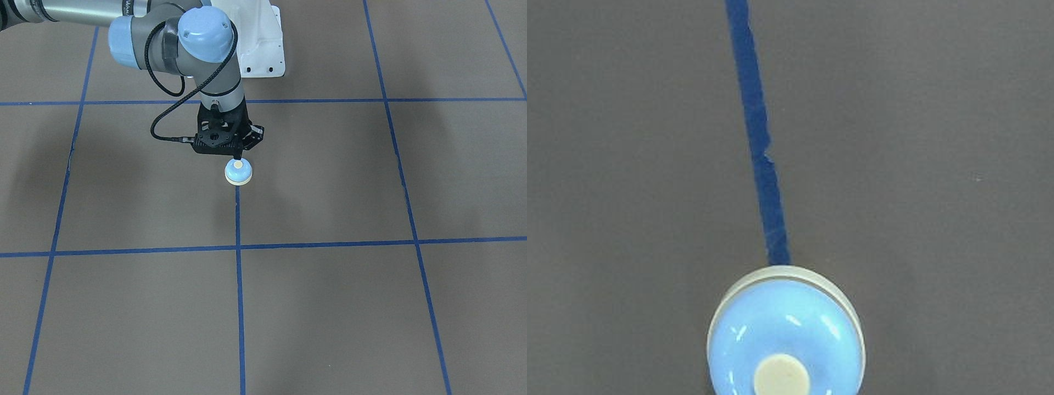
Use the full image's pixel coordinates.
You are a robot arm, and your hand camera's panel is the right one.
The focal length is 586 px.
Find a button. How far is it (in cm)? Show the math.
Position in the image: (780, 380)
Endpoints: (754, 383), (809, 383)
Span in pixels = 809 - 754 = 55 px
Real span ~ 1.8 cm
Distance from the camera = focal length * real span / span in pixels = 586 * 1.8 / 55 = 19.2 cm
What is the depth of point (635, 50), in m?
0.259
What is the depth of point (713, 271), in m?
0.254
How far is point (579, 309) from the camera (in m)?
0.261
